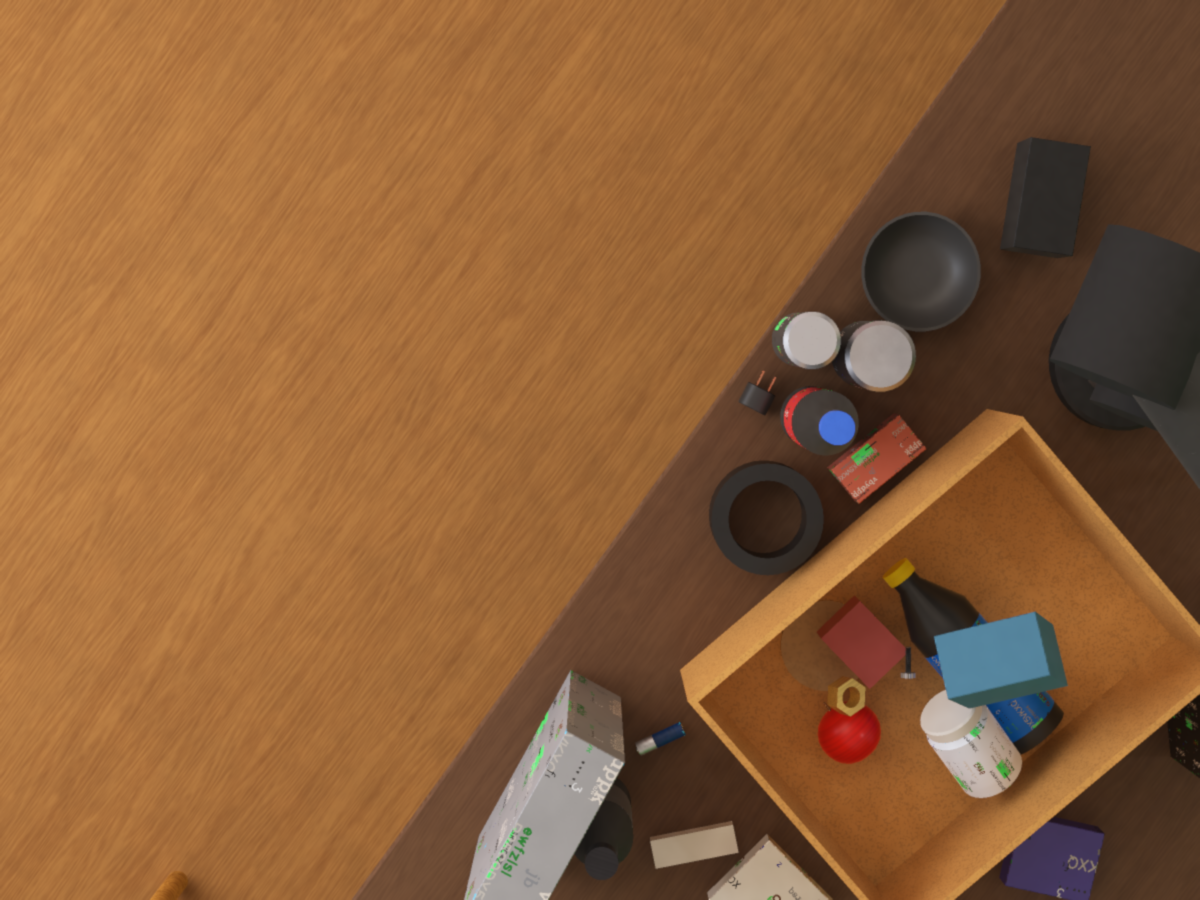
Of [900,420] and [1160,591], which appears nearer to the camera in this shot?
[1160,591]

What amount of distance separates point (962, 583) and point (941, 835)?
25.2cm

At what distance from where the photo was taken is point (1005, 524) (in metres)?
2.022

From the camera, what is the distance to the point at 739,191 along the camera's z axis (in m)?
2.698

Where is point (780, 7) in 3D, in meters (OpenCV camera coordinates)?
(0.238, -0.583, 2.684)

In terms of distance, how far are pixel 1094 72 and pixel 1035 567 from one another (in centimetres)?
49.1

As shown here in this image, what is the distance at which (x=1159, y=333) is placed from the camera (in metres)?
1.500

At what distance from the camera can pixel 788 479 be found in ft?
6.475

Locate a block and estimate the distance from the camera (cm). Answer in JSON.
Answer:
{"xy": [693, 844], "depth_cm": 202.8}

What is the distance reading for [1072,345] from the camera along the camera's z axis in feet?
5.010

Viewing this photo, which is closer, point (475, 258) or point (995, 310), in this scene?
point (995, 310)

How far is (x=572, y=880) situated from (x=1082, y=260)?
79.9 cm

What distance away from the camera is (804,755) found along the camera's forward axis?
2036 mm

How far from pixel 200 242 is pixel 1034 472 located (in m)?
1.220

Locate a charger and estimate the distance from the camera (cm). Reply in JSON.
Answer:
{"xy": [757, 396], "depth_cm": 199.3}

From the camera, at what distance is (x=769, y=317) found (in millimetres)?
2709

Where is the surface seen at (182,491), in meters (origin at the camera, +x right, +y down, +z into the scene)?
(-0.558, 0.055, 2.722)

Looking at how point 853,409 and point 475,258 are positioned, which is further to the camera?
point 475,258

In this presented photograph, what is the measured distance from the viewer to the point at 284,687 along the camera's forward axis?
8.984 feet
